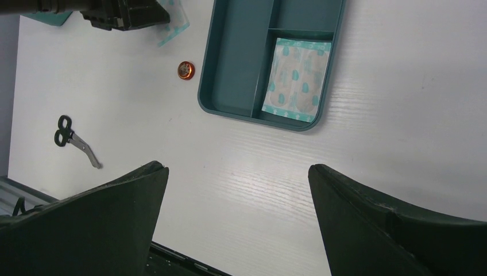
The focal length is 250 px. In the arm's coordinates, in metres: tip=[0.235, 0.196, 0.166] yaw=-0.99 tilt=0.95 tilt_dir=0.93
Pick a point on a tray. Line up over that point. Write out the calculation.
Tray: pixel (249, 21)
Where the gripper would land: (296, 152)
Gap right in the picture ≈ -0.062 m
Gap up in the picture ≈ 0.166 m
Picture right, in the arm's axes = (cos(yaw), sin(yaw)) = (cos(-0.99), sin(-0.99)) = (0.549, -0.836)
Picture up, in the arm's axes = (-sin(yaw), cos(yaw)) = (0.836, 0.549)
Move = gap right * picture right + gap up * picture up = -0.062 * (0.549, -0.836) + 0.166 * (0.836, 0.549) = (0.105, 0.143) m
Target = tip + move = (0.235, 0.196) + (0.105, 0.143) = (0.340, 0.339) m
Distance to move = sqrt(0.105^2 + 0.143^2) = 0.177 m
Lined up before moving (within 0.02 m)? 0.177 >= 0.02, so no
